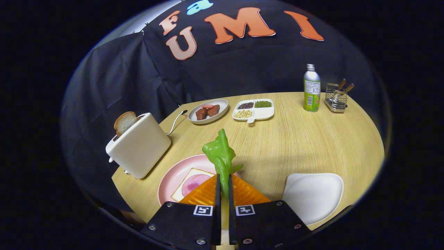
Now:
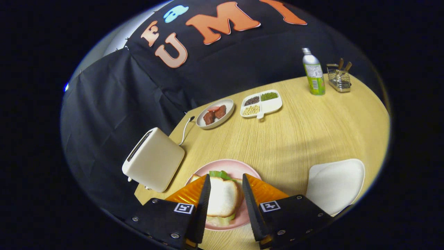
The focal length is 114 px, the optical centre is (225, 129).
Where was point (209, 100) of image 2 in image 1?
[205, 97]
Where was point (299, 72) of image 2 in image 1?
[298, 86]
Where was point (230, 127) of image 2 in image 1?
[220, 126]
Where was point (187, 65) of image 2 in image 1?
[192, 60]
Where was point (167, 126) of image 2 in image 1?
[158, 115]
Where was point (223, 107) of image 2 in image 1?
[217, 106]
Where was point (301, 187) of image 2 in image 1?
[278, 191]
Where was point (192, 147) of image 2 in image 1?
[179, 139]
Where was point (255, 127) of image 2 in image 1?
[244, 131]
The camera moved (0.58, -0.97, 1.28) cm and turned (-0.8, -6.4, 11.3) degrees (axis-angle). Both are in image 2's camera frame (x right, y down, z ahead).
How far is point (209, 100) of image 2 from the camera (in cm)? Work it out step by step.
In image 1: (205, 97)
Lens distortion: too large to triangulate
Estimated depth ~ 88.8 cm
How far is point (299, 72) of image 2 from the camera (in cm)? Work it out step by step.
In image 1: (298, 86)
Lens distortion: too large to triangulate
Estimated depth ~ 44.8 cm
